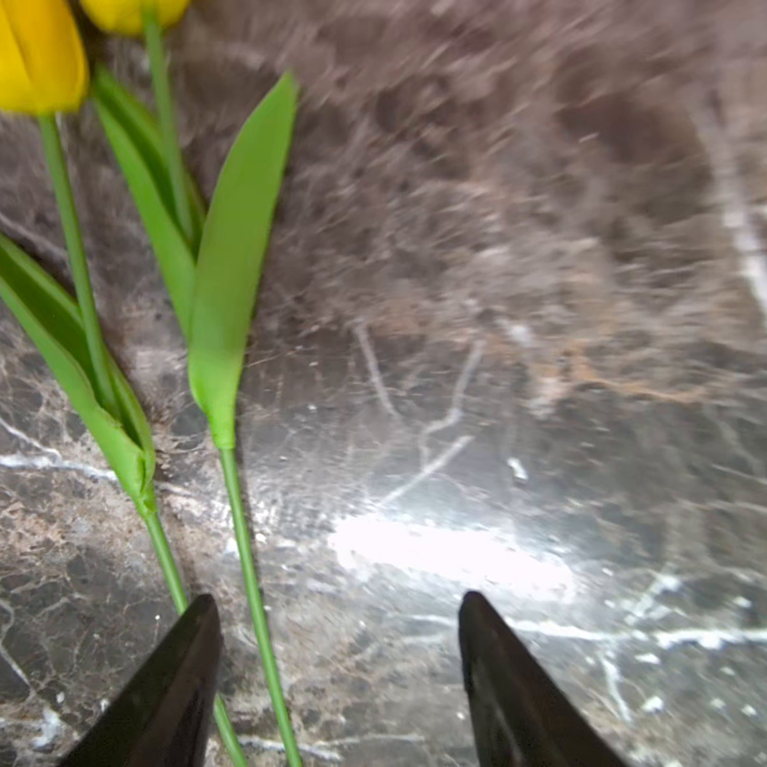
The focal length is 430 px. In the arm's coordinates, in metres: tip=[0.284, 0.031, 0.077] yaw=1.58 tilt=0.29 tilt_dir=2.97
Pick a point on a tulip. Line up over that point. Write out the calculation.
Tulip: at (16, 43)
Where the gripper would land: (326, 474)
Gap right in the picture ≈ -0.079 m
Gap up in the picture ≈ 0.125 m
Picture right, in the arm's axes = (cos(yaw), sin(yaw)) = (cos(1.58), sin(1.58)) = (-0.009, 1.000)
Picture up, in the arm's axes = (-sin(yaw), cos(yaw)) = (-1.000, -0.009)
Move = gap right · picture right + gap up · picture up = -0.079 · (-0.009, 1.000) + 0.125 · (-1.000, -0.009) = (-0.124, -0.080) m
Target = tip + move = (0.284, 0.031) + (-0.124, -0.080) = (0.160, -0.049) m
Distance to move = √((-0.124)² + (-0.080)²) = 0.148 m
Already lined up (within 0.02 m)? 0.148 ≥ 0.02, so no
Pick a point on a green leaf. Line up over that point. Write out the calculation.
Green leaf: at (233, 238)
Where the gripper would land: (326, 474)
Gap right in the picture ≈ -0.028 m
Gap up in the picture ≈ 0.080 m
Picture right, in the arm's axes = (cos(yaw), sin(yaw)) = (cos(1.58), sin(1.58)) = (-0.009, 1.000)
Picture up, in the arm's axes = (-sin(yaw), cos(yaw)) = (-1.000, -0.009)
Move = gap right · picture right + gap up · picture up = -0.028 · (-0.009, 1.000) + 0.080 · (-1.000, -0.009) = (-0.080, -0.029) m
Target = tip + move = (0.284, 0.031) + (-0.080, -0.029) = (0.204, 0.002) m
Distance to move = √((-0.080)² + (-0.029)²) = 0.085 m
Already lined up (within 0.02 m)? 0.085 ≥ 0.02, so no
